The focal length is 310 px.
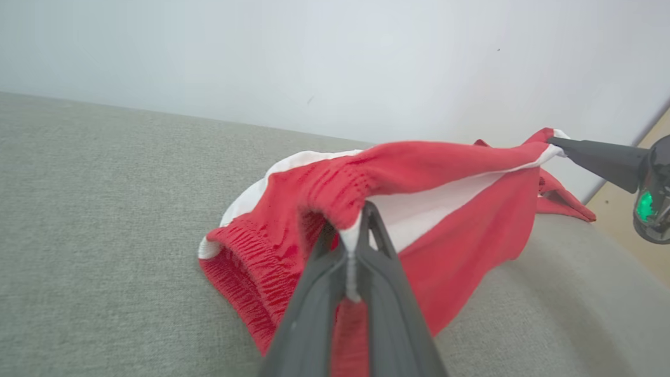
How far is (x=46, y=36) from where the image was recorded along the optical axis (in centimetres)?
41.7

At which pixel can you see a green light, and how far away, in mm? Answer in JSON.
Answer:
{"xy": [644, 206], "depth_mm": 223}

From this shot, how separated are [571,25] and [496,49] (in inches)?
8.20

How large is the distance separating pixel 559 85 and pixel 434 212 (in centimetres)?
88.3

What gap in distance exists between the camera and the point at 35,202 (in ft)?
0.651

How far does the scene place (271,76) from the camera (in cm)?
55.1

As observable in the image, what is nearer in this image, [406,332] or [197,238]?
[406,332]

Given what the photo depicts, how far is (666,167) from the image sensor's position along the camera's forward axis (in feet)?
0.678

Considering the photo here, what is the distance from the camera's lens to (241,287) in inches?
7.45

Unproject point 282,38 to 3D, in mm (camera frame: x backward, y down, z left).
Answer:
(-523, -251, 86)

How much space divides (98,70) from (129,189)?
0.347 meters

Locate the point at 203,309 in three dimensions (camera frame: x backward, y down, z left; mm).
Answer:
(-178, 71, 77)

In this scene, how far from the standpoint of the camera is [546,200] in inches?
19.34

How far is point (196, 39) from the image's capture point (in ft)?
1.587

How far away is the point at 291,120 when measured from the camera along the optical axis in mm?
607

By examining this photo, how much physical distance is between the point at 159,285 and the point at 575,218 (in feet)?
2.112

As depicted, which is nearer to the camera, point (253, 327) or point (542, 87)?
point (253, 327)

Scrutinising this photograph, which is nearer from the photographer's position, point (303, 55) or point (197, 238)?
point (197, 238)
